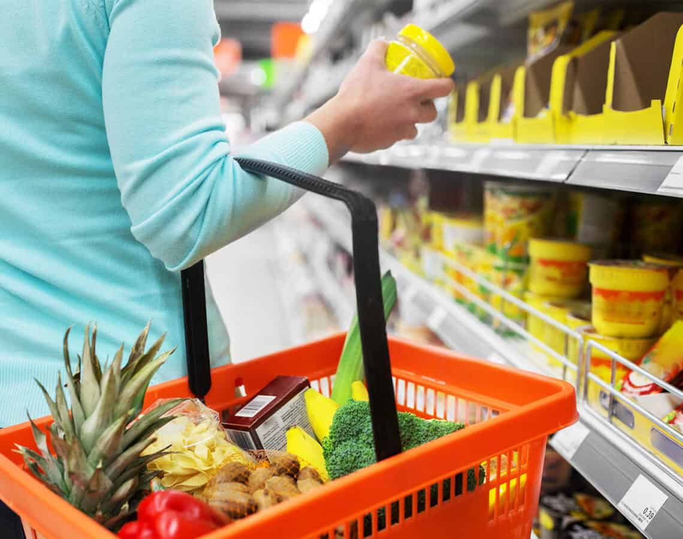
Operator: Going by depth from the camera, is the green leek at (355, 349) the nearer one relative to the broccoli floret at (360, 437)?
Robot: no
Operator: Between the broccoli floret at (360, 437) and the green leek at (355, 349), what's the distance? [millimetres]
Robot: 198 millimetres
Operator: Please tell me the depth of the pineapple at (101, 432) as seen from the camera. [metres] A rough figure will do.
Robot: 0.85 metres
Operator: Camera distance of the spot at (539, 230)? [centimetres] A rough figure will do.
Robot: 158 centimetres
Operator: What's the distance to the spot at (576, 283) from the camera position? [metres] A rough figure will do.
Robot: 1.43 metres
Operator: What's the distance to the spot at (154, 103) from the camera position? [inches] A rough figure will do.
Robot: 35 inches
